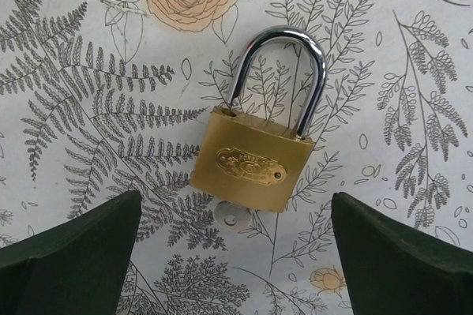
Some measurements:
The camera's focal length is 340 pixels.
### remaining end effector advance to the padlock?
~14 mm.

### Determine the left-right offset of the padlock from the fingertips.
Right 8 mm.

